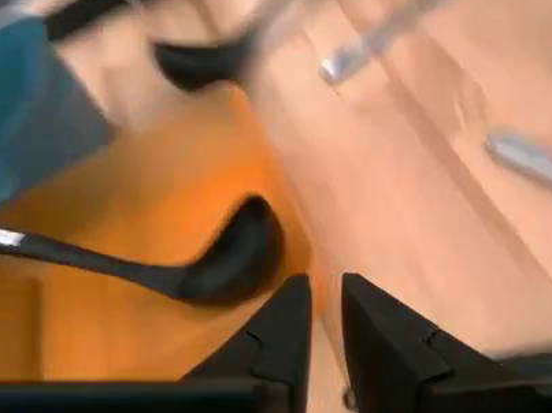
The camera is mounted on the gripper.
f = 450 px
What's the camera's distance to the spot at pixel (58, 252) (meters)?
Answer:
approximately 0.333 meters
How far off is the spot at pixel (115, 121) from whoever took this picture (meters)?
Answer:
approximately 0.495 meters
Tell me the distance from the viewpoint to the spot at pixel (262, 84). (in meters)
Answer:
approximately 0.441 meters
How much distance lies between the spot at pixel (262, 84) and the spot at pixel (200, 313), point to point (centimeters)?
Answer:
approximately 23.3 centimeters
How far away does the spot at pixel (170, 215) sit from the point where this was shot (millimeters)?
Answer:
approximately 391 millimeters
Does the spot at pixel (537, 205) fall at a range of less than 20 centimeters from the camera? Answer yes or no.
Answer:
no
